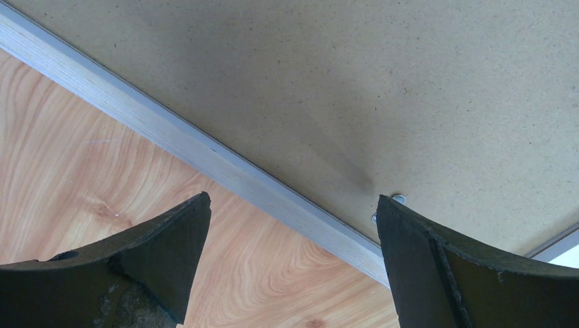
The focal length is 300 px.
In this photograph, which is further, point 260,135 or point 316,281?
point 316,281

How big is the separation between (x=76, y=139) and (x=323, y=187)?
0.478 feet

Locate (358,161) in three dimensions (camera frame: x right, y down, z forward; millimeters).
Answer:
(32, -3, 150)

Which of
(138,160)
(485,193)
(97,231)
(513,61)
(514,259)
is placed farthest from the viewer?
(97,231)

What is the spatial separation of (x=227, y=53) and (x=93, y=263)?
99 millimetres

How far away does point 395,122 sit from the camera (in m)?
0.139

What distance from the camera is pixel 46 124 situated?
168 millimetres

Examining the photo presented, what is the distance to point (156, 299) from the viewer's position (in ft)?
0.297

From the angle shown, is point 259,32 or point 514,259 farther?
point 259,32

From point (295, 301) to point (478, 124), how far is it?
169mm

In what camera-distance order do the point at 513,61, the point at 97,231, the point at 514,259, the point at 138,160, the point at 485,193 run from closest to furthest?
the point at 514,259 < the point at 513,61 < the point at 485,193 < the point at 138,160 < the point at 97,231

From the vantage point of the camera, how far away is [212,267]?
210 millimetres

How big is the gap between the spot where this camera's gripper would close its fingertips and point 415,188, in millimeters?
65

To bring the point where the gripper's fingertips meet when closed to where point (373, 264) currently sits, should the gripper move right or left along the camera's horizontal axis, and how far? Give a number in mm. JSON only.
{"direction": "right", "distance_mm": 47}

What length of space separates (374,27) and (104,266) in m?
0.123

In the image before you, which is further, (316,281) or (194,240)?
(316,281)

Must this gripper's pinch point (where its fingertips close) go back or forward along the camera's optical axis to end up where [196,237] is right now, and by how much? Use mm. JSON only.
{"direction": "back", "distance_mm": 22}

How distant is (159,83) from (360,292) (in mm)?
184

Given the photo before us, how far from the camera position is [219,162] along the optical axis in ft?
0.482

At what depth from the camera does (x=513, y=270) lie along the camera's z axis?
6.0cm

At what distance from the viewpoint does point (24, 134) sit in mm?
172

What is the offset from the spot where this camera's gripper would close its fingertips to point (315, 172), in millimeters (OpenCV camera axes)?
(12, -14, 6)

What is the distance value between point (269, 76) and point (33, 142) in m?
0.152

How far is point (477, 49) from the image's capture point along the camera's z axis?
121 millimetres

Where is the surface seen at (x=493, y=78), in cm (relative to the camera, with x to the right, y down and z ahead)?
(8.6, -3.8, 12.6)

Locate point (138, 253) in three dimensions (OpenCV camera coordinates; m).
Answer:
(-0.043, 0.024, 0.080)

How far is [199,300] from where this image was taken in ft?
0.747
